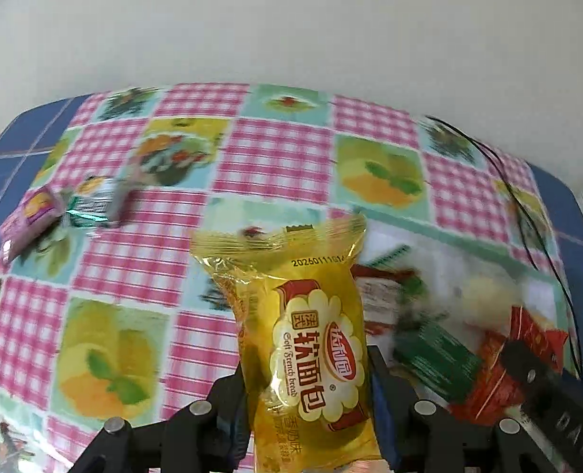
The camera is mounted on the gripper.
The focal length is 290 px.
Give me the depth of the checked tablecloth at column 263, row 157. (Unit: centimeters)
That's 32.2 cm.
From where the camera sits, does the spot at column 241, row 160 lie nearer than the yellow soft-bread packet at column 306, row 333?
No
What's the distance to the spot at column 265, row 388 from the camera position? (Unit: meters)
It's about 0.085 m away.
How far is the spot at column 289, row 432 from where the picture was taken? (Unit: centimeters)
It's about 8.0 cm away.
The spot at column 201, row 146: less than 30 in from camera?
Yes
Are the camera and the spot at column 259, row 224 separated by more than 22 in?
No
